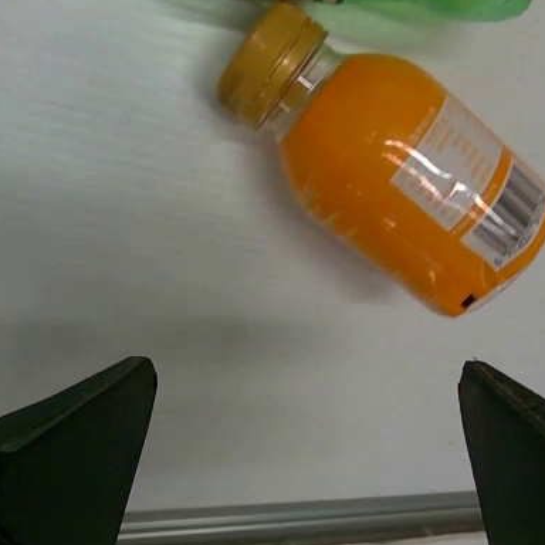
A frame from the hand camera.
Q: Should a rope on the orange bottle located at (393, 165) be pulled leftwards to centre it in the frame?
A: yes
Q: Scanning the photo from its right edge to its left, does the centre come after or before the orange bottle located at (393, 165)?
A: after
